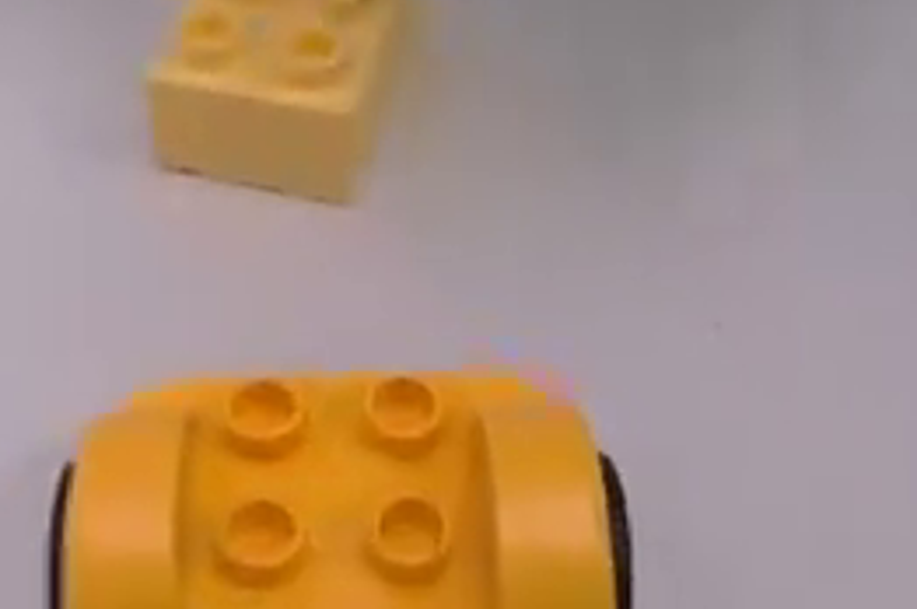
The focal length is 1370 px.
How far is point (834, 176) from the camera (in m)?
0.208
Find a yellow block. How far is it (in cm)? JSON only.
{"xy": [264, 89], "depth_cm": 19.8}
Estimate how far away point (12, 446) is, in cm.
18.3
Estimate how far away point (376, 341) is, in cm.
19.2
